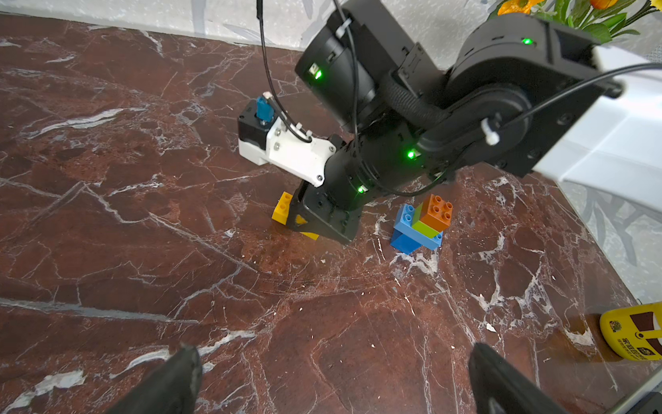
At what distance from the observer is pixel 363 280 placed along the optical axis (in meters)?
0.364

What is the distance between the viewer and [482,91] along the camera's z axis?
14.3cm

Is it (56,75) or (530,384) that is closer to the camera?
(530,384)

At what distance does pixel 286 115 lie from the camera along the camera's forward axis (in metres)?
0.246

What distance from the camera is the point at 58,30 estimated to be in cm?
39.4

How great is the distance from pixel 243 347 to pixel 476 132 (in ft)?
0.932

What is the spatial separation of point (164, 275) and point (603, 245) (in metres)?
0.902

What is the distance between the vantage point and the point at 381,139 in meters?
0.209

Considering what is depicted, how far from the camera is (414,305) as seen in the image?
0.371m

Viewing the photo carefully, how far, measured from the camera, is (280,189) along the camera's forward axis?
1.275 feet

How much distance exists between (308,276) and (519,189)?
51.1cm

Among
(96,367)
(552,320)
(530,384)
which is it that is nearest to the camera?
(530,384)

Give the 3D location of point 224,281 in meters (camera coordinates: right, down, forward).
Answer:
(-0.122, 0.080, 0.309)

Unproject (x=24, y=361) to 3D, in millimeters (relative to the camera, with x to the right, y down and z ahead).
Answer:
(-260, 123, 232)

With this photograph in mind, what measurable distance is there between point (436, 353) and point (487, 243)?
0.722 ft

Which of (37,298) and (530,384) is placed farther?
(37,298)

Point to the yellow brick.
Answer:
[282,207]

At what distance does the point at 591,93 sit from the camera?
5.15 inches
